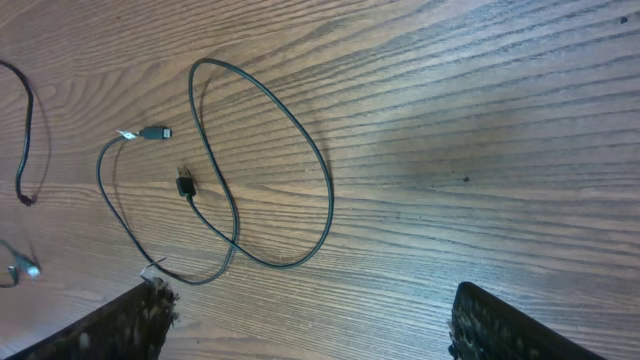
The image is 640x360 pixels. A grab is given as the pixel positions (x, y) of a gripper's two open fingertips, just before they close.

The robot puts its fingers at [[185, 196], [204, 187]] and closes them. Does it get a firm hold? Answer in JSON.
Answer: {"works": true}

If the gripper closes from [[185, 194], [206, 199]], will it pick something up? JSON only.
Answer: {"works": true}

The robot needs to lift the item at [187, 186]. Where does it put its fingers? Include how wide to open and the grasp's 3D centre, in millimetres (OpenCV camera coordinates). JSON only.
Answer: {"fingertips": [[179, 207], [215, 196]], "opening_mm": 54, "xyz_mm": [-119, 23, 320]}

